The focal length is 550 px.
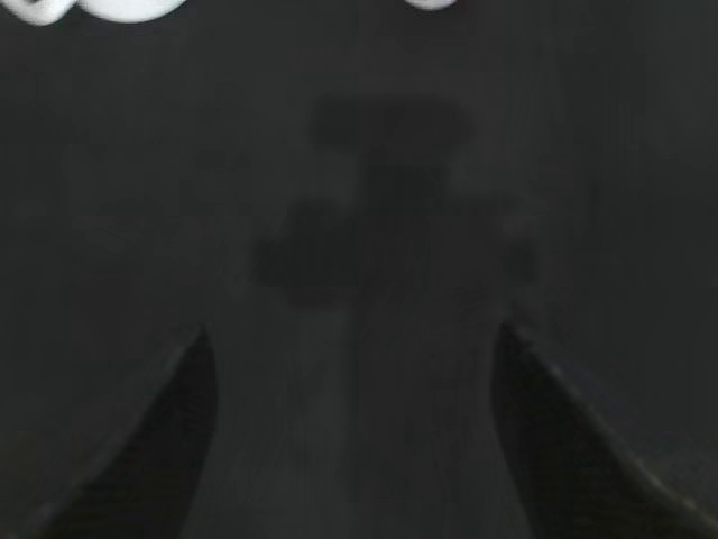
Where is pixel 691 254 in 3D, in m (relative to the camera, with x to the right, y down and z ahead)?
(0.170, 0.003, 0.286)

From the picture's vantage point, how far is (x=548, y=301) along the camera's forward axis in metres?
0.287

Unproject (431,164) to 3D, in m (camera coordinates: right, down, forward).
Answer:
(0.038, -0.046, 0.299)

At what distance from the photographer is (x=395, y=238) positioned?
0.294 metres

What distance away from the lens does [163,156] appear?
0.306 meters

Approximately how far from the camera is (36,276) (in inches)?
11.87

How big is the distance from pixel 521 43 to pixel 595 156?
0.075 meters

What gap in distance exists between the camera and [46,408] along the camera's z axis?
0.961 feet

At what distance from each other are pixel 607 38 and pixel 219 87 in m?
0.217

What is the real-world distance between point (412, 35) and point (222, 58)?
107 millimetres

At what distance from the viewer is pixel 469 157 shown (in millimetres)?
298

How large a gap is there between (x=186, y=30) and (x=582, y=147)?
9.03 inches

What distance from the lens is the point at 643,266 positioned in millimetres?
287

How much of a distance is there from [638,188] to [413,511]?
0.668 feet

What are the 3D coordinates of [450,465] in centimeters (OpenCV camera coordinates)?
(4.5, 10.9, 28.0)

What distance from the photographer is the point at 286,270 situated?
0.968 feet

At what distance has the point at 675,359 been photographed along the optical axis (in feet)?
0.919

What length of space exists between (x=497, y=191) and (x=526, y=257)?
0.038 m
